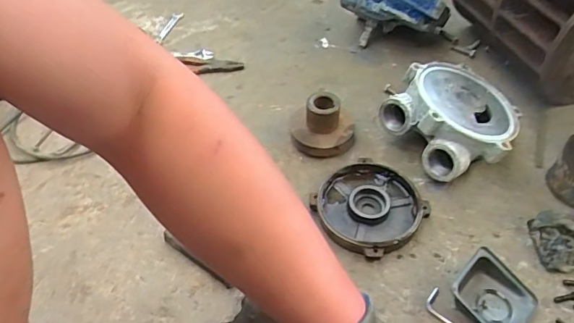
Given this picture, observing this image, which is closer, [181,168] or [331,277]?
[181,168]

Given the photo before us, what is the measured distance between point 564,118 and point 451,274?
0.425m

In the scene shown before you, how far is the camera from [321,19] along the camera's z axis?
1101 mm

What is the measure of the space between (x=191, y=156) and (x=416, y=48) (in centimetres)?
78.5

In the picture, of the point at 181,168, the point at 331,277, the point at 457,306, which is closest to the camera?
the point at 181,168

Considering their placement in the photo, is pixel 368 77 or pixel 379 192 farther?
pixel 368 77

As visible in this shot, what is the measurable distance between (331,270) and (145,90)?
16.9 cm

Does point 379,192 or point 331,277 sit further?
point 379,192

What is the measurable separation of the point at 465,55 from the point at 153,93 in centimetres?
85.5

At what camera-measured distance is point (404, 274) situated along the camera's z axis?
0.625 meters

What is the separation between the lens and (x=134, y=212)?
0.709 meters

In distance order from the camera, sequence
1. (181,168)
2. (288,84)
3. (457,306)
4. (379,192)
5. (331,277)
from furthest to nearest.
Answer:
(288,84)
(379,192)
(457,306)
(331,277)
(181,168)

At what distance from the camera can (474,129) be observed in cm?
70.0

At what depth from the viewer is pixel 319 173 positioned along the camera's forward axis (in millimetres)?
731

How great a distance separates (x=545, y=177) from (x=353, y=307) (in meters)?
0.580

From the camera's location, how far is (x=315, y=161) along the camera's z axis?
757 millimetres

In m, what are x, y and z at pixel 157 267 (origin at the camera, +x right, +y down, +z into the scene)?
(-0.182, 0.150, 0.634)

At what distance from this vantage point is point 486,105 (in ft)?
2.490

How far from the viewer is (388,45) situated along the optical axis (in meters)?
0.992

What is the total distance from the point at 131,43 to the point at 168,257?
17.47 inches

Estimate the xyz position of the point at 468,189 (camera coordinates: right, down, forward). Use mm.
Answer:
(290, 45, 718)

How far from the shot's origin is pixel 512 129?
0.721m

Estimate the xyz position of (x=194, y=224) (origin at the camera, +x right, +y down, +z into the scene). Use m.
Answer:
(-0.061, 0.041, 0.295)
